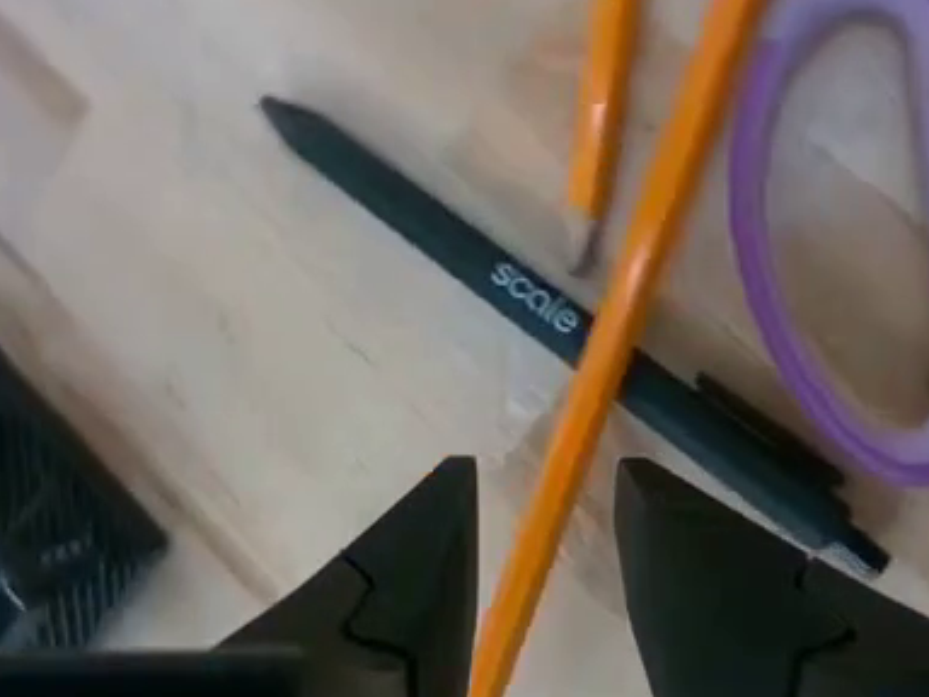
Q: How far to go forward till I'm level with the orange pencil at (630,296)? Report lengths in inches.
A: 1.2
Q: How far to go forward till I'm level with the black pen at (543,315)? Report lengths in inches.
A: 1.5
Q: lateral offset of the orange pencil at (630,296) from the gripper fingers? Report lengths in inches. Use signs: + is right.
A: +0.6
